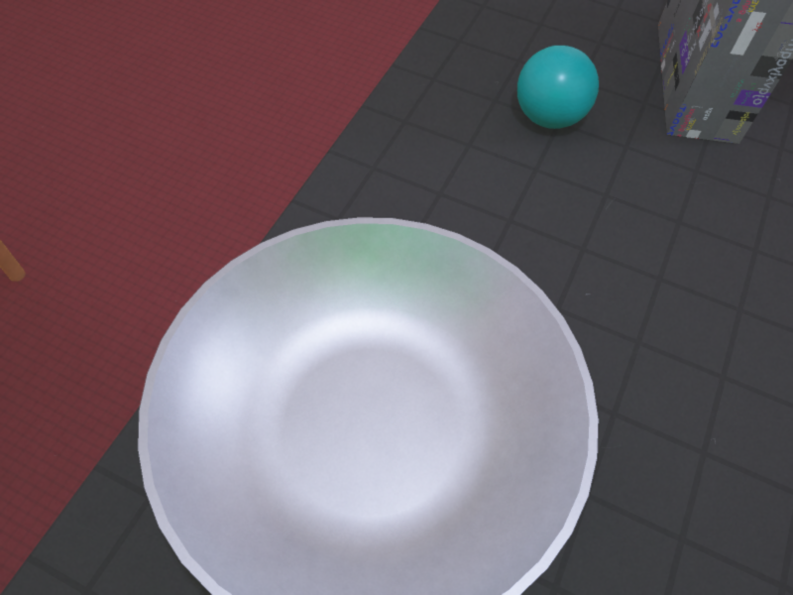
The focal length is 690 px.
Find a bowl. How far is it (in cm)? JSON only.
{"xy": [368, 418], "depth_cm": 26.7}
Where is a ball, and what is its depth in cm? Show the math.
Pixel: (557, 86)
Edges: (558, 46), (558, 128)
Size in the image = 128 - 46 = 82 px
Physical size ~ 3.8 cm
Depth = focal length * physical size / size in the image = 690 * 3.8 / 82 = 32.0 cm
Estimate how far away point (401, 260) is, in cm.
28.5
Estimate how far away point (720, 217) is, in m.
0.330
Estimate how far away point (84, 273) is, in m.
1.278
